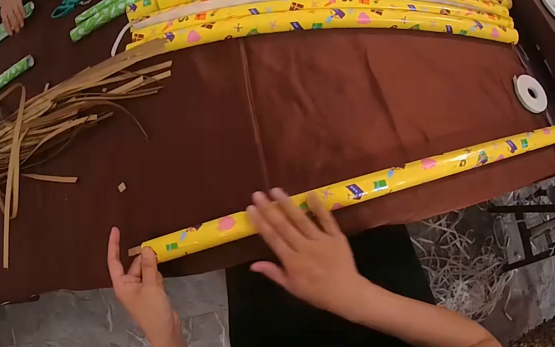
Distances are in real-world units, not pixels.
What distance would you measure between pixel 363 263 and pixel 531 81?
479 mm

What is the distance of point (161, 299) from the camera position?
1.033 ft

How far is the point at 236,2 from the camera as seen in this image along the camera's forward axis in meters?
0.444

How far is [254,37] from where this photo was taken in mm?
452

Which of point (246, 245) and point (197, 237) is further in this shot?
point (246, 245)

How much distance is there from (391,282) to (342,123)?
0.319 m

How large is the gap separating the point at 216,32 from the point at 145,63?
0.126m

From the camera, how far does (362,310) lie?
1.022ft

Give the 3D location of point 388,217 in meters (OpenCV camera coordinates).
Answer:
(0.146, 0.056, 0.385)

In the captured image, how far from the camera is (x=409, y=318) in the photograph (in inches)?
11.57

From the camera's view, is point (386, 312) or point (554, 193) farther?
point (554, 193)

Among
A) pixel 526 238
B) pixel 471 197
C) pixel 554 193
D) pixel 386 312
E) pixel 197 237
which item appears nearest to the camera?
pixel 386 312

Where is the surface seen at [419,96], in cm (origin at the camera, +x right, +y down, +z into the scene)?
(20.8, -12.2, 41.7)

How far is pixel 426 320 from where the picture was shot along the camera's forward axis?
28.8cm

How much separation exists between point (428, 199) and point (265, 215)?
0.731 feet

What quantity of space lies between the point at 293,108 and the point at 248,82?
0.260ft

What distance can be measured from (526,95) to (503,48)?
106 millimetres

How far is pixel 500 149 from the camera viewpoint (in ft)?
1.178

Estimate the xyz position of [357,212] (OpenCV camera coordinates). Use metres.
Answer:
(0.099, 0.048, 0.371)

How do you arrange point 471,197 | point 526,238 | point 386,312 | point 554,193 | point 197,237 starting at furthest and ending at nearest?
point 526,238 → point 554,193 → point 471,197 → point 197,237 → point 386,312

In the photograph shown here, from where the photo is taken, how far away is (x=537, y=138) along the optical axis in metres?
0.358

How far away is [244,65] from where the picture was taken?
44.1 centimetres

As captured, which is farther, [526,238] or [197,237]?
[526,238]
